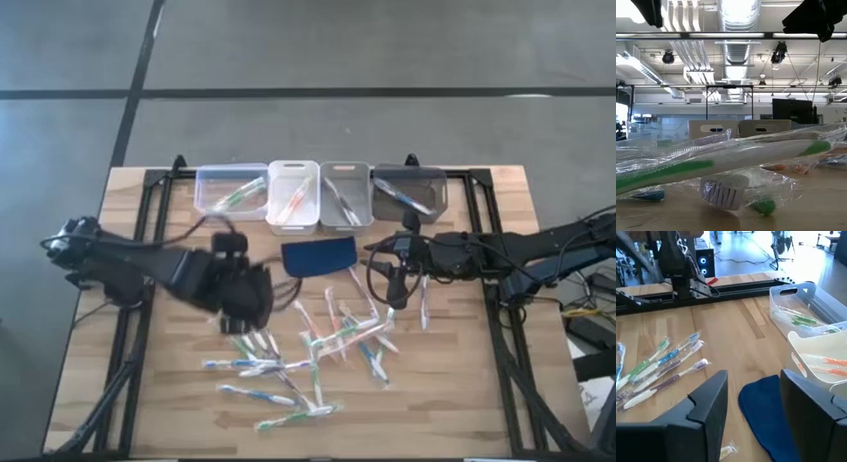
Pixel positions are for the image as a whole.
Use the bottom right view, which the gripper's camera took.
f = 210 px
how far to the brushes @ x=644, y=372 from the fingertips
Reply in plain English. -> From the fingertips, the distance to the brushes @ x=644, y=372 comes to 14.9 inches.
